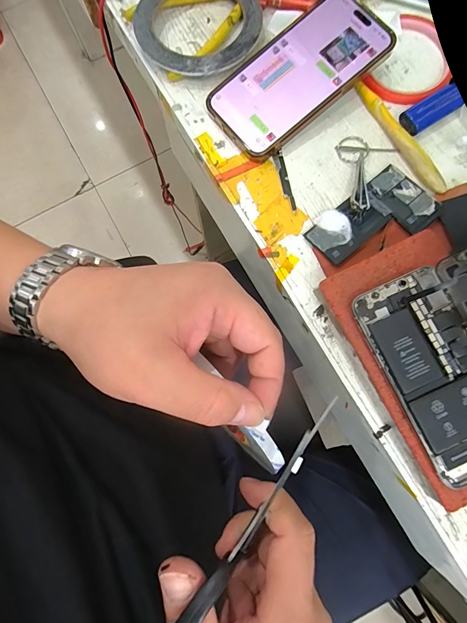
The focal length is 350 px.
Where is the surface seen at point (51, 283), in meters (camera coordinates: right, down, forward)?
(-0.097, -0.015, 0.182)

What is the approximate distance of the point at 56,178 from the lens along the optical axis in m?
1.199

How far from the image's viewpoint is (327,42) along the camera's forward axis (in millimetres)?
303

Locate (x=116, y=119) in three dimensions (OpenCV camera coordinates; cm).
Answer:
(-40.9, -66.9, 117.9)

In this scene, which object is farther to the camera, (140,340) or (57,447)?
(57,447)

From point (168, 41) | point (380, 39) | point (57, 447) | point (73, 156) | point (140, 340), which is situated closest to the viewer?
point (140, 340)

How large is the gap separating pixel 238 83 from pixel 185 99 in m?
0.051

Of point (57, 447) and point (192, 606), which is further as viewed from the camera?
point (57, 447)

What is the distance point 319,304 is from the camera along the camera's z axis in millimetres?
290

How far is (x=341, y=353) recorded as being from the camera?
0.929 ft

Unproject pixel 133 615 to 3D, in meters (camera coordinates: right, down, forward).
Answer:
(-0.062, 0.188, 0.218)

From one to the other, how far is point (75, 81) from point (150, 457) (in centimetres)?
144.6

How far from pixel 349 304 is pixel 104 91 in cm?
133.7

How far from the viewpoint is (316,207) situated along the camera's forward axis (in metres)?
0.305

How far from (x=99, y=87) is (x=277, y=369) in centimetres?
141.1

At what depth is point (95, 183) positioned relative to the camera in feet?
3.786

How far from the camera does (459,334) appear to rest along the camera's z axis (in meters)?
0.245

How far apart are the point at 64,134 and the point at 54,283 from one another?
4.258ft

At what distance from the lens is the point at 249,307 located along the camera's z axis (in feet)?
0.572

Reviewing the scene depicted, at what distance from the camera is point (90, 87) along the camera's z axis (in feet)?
3.998

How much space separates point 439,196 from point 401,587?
49.2 cm

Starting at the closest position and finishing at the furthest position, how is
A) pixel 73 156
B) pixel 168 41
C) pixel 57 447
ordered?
1. pixel 57 447
2. pixel 168 41
3. pixel 73 156

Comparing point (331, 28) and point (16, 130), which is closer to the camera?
point (331, 28)
